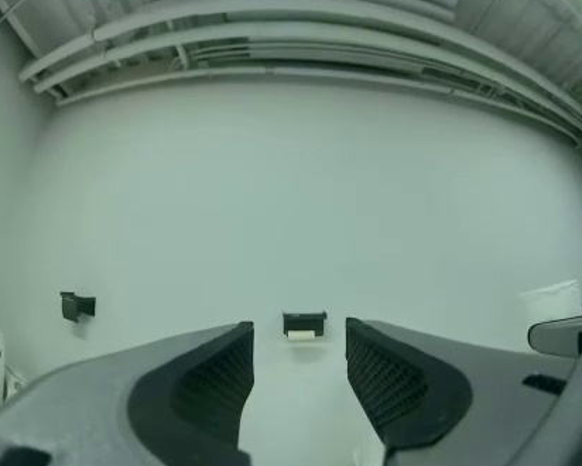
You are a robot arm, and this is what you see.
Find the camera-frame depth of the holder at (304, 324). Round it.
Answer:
34 inches
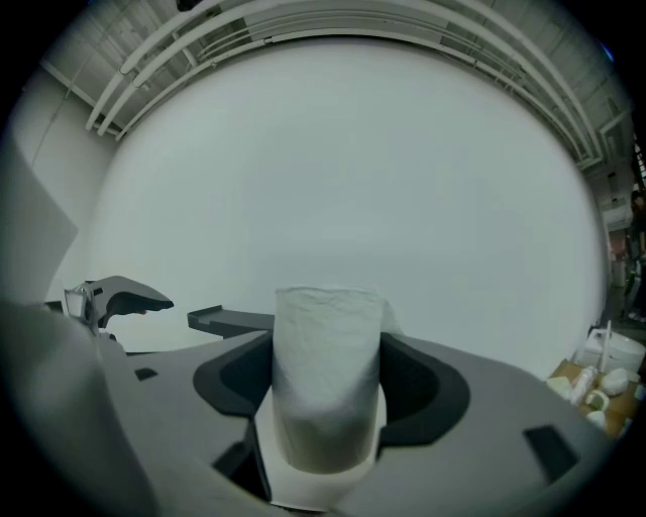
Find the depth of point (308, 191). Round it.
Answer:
11 inches
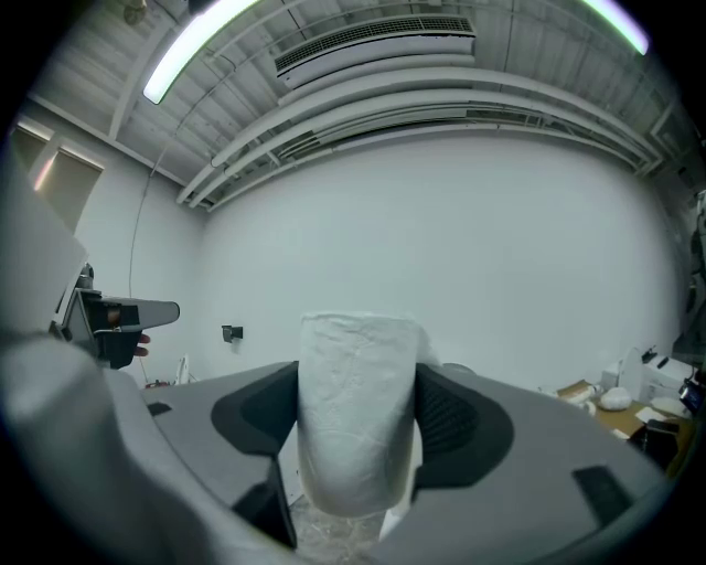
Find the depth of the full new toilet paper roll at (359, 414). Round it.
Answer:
3 inches
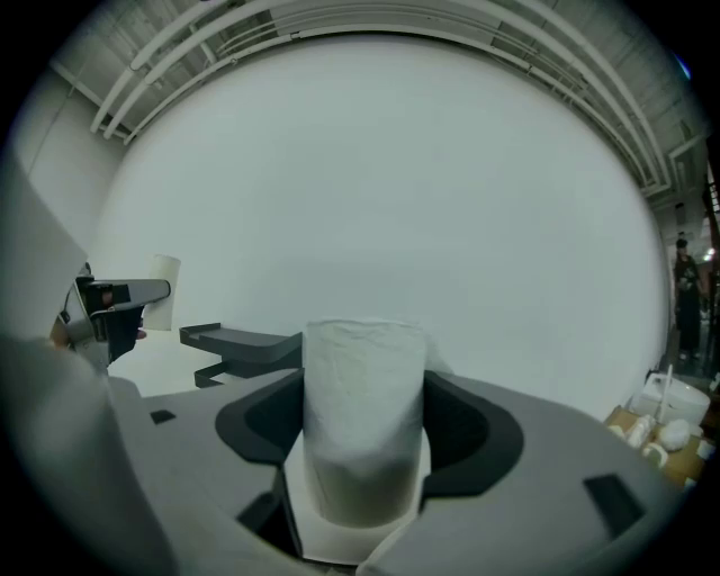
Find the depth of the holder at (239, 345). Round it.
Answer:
6 inches
